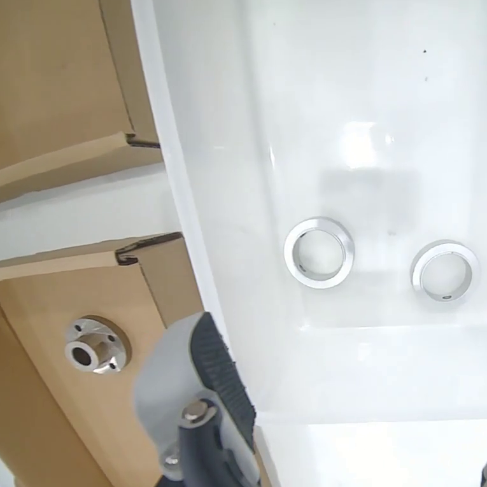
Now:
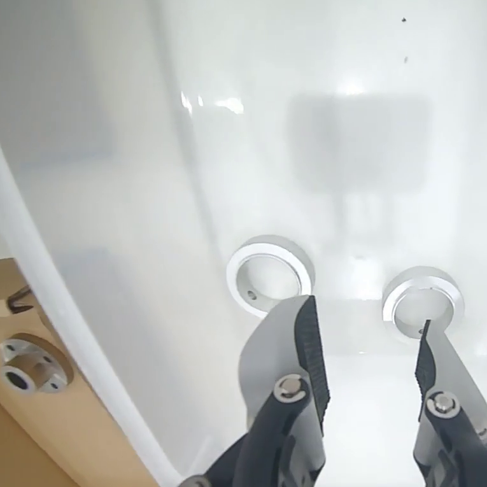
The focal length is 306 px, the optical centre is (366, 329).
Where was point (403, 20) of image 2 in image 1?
[425, 49]
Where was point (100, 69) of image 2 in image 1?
[197, 87]
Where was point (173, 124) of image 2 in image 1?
[250, 129]
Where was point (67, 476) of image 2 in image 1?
[102, 472]
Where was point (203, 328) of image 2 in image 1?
[255, 303]
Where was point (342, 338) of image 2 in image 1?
[376, 309]
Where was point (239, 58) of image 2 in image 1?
[304, 80]
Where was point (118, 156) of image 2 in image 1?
[203, 154]
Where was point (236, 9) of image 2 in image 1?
[304, 46]
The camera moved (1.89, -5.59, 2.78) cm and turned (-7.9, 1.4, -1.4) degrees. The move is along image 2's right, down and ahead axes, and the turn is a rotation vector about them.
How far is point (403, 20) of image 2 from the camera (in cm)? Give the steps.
Same point in image 1: (425, 49)
Lens distortion: too large to triangulate
Depth ≈ 11.8 cm
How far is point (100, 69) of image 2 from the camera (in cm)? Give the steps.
Same point in image 1: (197, 87)
Lens distortion: too large to triangulate
Depth ≈ 12.9 cm
